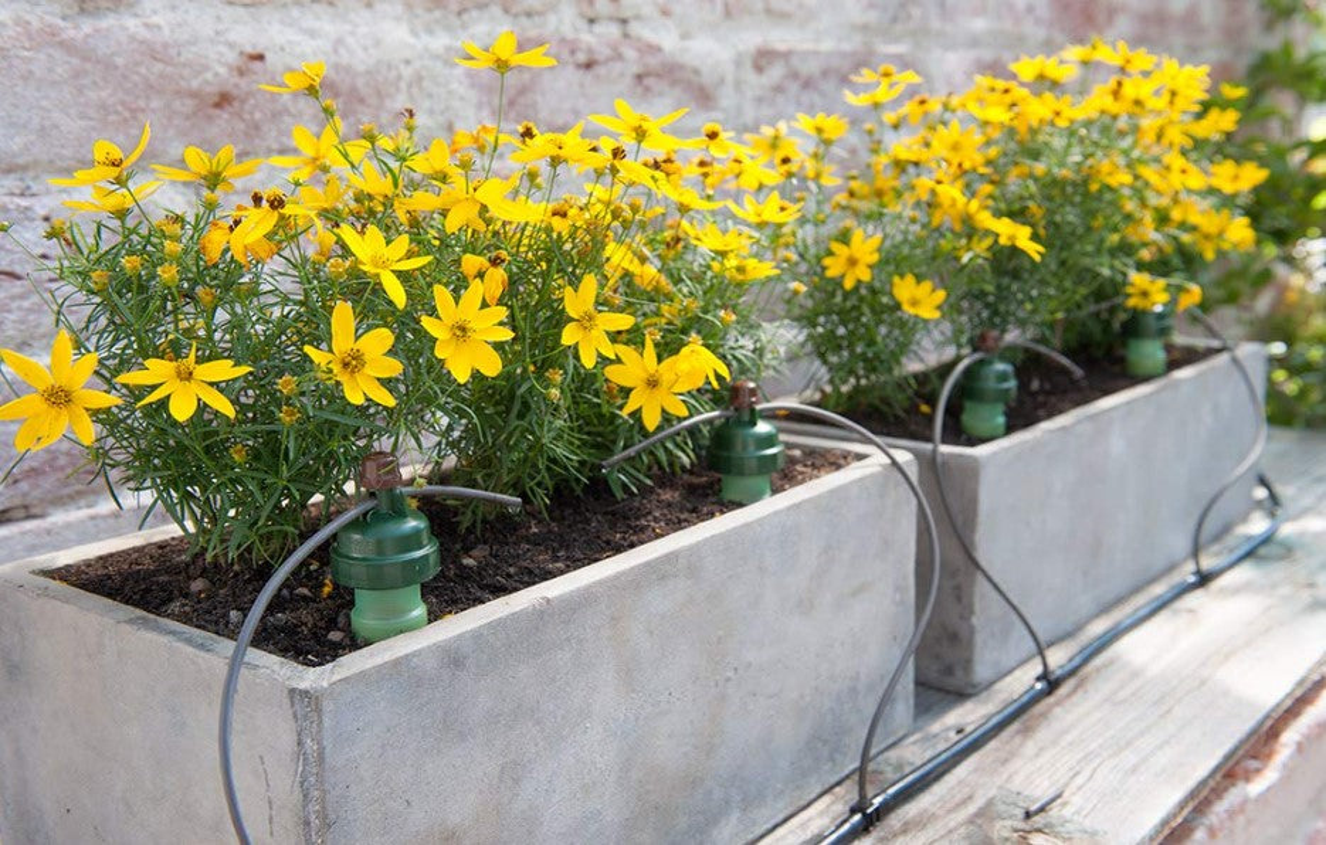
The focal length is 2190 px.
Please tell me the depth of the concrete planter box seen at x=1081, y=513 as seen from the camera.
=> 1.43 m
